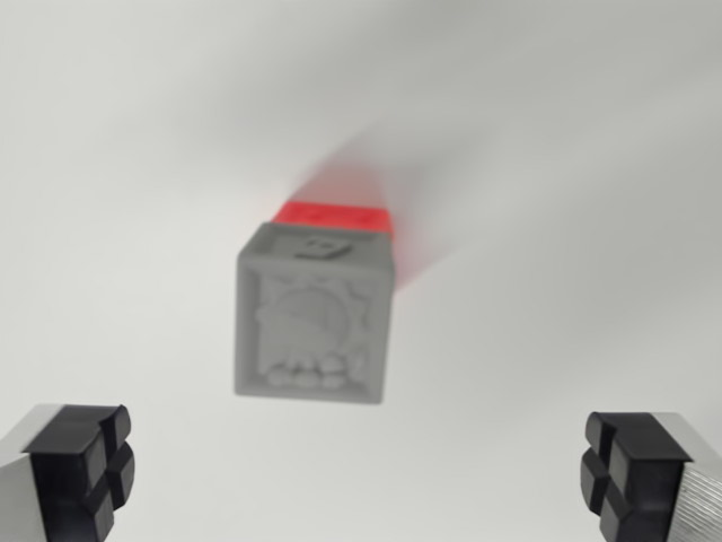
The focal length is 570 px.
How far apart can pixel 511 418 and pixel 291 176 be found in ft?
0.612

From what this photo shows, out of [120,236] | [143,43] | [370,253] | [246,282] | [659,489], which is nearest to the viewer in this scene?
[659,489]

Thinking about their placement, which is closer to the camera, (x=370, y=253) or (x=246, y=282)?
(x=246, y=282)

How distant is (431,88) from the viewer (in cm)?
28.1

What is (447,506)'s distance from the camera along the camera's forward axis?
0.353m

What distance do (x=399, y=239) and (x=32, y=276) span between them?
0.199m

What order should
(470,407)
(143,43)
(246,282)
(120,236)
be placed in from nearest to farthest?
(246,282)
(143,43)
(120,236)
(470,407)

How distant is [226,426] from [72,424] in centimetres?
25.0

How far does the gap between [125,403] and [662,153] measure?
1.056 ft

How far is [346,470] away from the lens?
1.134 feet

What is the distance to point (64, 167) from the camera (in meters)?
0.293

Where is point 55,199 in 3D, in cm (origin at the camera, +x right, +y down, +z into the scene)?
(-16.3, -3.8, 29.8)

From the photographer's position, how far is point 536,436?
33.8 cm

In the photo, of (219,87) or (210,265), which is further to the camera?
(210,265)

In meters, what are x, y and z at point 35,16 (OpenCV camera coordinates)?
(-0.159, -0.122, 0.272)

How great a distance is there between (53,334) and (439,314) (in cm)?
21.5

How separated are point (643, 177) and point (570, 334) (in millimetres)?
91

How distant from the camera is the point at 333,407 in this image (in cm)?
33.3

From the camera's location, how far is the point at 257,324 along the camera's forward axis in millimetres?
204

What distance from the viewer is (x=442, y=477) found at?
0.347m

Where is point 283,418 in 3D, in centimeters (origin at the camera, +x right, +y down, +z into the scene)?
(-5.1, 8.5, 33.6)

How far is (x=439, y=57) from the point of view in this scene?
0.277 metres

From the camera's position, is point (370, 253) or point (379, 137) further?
point (379, 137)
